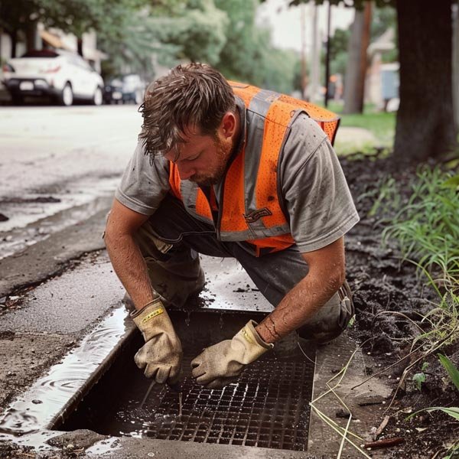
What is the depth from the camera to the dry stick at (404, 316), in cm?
294.7
